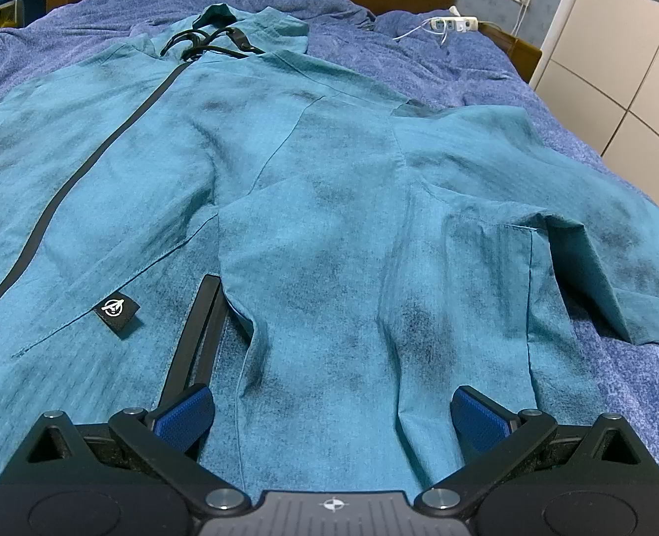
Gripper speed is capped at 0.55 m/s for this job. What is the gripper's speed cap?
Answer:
0.55 m/s
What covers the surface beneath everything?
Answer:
It is covered with a bluish-purple fabric.
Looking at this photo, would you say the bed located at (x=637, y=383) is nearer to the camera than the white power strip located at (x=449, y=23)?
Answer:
Yes
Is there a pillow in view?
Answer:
No, no pillow can be seen.
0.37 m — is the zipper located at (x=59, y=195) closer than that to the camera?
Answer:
Yes
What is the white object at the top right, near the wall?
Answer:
It is a power strip with a cable.
